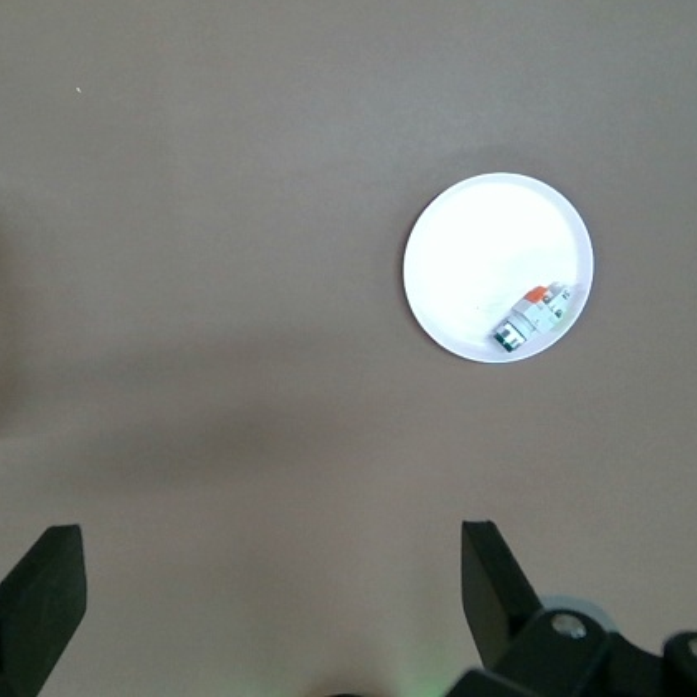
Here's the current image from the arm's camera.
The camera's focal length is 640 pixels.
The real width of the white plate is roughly 18 centimetres.
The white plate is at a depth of 63 centimetres.
